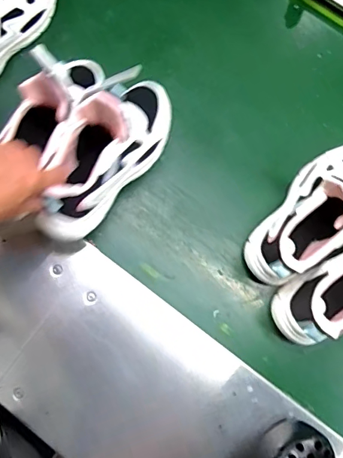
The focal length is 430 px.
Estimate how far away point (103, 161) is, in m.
0.514
